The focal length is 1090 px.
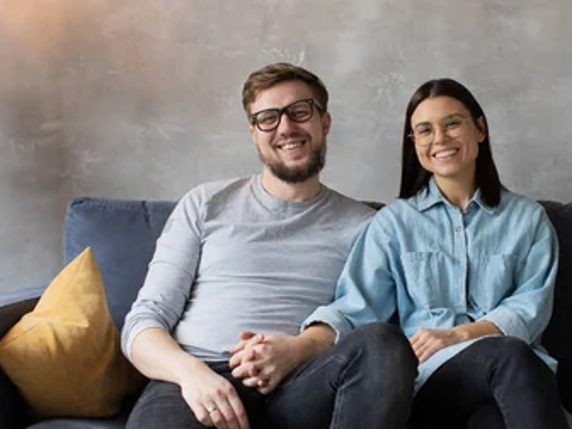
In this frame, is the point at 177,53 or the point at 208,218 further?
the point at 177,53

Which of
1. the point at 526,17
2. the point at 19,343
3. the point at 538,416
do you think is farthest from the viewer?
the point at 526,17

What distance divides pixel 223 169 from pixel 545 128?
2.97 feet

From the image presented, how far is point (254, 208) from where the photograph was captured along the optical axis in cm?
252

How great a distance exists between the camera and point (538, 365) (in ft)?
6.41

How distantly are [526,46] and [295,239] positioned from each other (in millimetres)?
966

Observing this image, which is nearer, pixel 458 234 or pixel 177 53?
pixel 458 234

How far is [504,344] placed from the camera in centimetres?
200

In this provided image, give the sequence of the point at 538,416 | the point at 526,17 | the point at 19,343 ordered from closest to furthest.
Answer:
the point at 538,416
the point at 19,343
the point at 526,17

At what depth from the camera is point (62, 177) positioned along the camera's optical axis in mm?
3102

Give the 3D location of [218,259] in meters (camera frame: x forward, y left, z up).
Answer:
(2.46, 0.15, -0.10)

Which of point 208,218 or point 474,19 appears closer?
point 208,218

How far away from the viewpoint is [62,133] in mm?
3095

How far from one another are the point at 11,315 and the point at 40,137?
0.81 metres

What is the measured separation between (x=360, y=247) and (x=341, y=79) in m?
0.73

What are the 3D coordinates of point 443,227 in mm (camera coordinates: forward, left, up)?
(2479, -361, -29)

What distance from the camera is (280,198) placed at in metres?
2.53

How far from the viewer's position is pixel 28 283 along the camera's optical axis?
312 cm

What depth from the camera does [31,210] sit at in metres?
3.11

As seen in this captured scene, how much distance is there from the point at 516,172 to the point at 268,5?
2.73 feet

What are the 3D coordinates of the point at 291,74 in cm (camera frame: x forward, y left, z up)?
(247, -1, 32)

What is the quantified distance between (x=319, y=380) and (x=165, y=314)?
472 millimetres

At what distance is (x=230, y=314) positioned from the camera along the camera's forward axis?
237cm
